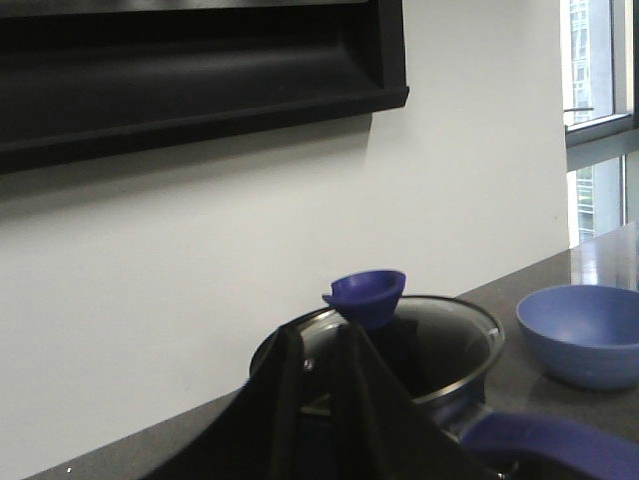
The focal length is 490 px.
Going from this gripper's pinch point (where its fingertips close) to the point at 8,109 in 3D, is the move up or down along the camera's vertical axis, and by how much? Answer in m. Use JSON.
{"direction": "up", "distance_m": 0.120}

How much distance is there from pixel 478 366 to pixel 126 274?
1.174 feet

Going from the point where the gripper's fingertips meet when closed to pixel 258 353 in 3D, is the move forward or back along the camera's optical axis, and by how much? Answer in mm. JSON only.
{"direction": "forward", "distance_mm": 258}

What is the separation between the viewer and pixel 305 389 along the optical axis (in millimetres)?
313

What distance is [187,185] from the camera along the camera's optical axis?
0.519m

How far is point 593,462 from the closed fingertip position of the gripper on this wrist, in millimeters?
177

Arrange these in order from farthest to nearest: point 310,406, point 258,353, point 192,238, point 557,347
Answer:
1. point 192,238
2. point 557,347
3. point 258,353
4. point 310,406

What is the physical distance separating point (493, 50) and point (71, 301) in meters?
0.619

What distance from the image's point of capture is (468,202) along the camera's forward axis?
28.50 inches

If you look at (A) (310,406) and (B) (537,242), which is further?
(B) (537,242)

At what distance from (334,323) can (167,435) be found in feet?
0.838

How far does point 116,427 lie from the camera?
523 millimetres

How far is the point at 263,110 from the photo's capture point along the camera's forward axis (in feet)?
1.571

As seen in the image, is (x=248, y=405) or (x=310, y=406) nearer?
(x=248, y=405)

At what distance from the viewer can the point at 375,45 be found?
20.99 inches

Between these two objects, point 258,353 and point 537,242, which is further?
point 537,242

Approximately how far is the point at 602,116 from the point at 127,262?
1432mm

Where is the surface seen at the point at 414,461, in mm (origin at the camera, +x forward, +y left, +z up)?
(64, -12, -31)

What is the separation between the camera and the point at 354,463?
0.234ft

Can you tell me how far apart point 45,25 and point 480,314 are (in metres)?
0.411

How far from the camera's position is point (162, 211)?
0.510m

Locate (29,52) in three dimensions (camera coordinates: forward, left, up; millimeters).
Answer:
(402, 235, 135)

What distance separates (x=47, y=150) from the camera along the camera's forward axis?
39.0 cm

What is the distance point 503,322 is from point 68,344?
51.0 cm

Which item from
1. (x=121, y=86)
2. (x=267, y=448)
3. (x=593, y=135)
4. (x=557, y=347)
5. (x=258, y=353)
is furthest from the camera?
(x=593, y=135)

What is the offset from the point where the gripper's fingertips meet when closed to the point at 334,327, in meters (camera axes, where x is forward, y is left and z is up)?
(0.275, -0.012, -0.052)

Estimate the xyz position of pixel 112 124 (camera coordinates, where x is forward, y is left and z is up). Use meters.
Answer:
(0.426, 0.179, 0.082)
